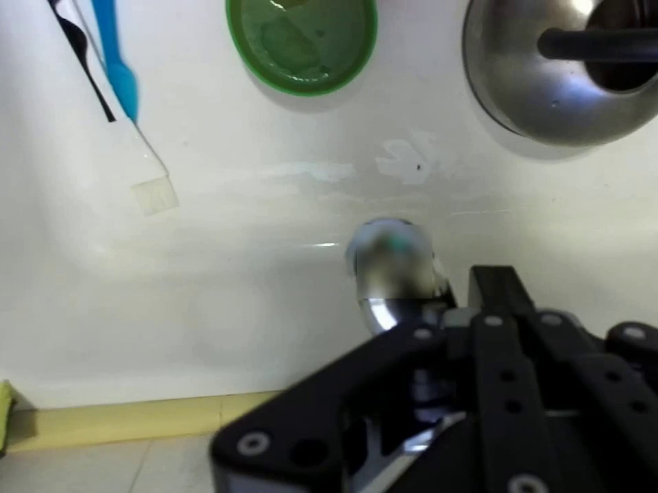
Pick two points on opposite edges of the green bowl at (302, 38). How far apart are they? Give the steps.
Physical size ≈ 11.0 cm
Edge pixels: (237, 47), (372, 47)
Size in the image = 372 - 237 = 135 px
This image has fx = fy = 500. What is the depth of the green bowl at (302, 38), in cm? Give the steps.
Depth = focal length × physical size / size in the image = 500 × 11.0 / 135 = 40.7 cm
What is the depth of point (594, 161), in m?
0.530
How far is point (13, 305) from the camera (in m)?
0.399
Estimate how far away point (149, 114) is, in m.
0.449
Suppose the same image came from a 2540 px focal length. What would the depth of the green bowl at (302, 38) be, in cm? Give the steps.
Depth = focal length × physical size / size in the image = 2540 × 11.0 / 135 = 207.0 cm
